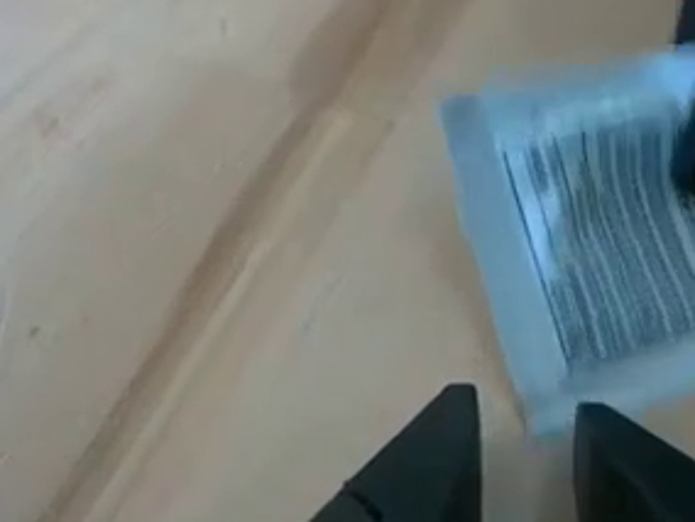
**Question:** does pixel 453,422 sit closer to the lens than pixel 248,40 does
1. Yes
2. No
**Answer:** 1.

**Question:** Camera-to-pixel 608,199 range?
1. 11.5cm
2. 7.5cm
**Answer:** 1.

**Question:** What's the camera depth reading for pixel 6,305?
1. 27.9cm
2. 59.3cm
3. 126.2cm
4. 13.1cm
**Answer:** 4.

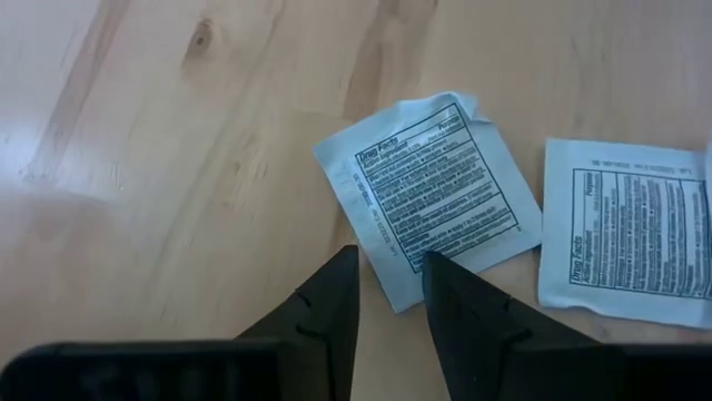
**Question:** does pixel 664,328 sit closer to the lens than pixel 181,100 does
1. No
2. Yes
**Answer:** 2.

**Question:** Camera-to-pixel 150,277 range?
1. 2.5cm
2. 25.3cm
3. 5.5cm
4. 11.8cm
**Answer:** 4.

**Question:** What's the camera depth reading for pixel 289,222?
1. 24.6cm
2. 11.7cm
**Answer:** 2.

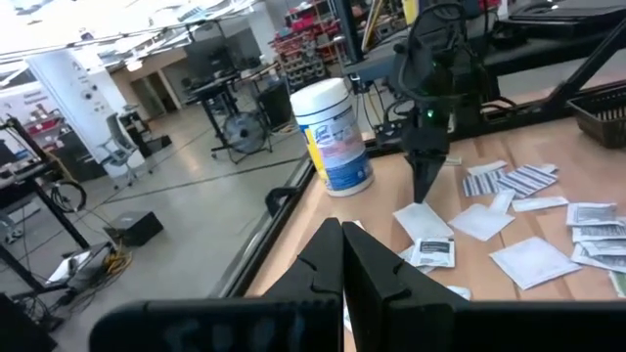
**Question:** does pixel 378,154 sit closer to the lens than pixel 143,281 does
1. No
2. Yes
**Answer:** 2.

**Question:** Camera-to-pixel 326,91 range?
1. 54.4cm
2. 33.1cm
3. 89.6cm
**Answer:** 1.

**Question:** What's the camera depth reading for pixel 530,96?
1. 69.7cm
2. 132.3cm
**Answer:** 1.

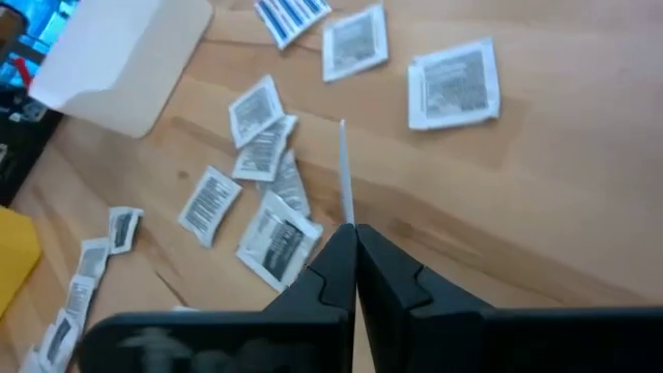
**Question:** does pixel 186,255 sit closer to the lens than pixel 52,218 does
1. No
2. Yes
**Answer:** 2.

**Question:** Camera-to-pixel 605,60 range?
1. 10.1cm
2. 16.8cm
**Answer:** 2.

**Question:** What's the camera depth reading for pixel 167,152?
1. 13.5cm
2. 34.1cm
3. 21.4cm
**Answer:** 2.

